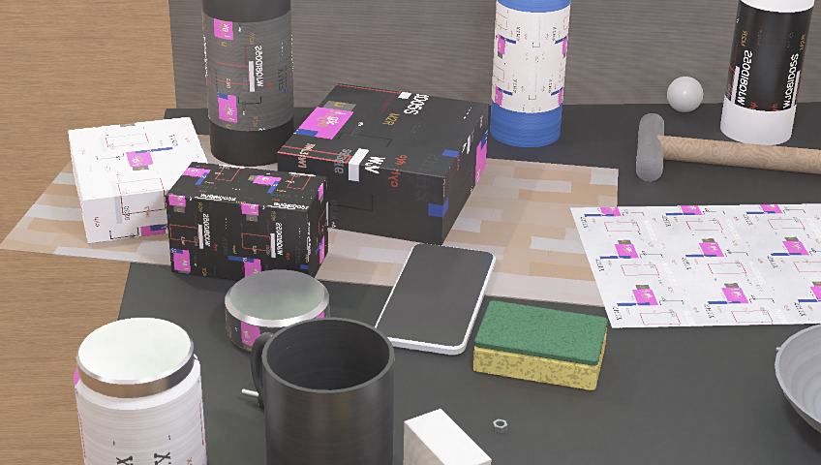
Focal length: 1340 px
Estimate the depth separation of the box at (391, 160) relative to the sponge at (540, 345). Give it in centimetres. 18.0 cm
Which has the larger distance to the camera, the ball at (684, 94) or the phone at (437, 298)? The ball
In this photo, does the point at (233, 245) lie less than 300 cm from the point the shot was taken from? Yep
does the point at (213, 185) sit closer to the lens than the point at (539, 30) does Yep
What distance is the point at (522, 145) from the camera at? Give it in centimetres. 142.1 cm
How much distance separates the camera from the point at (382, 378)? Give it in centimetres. 88.8 cm
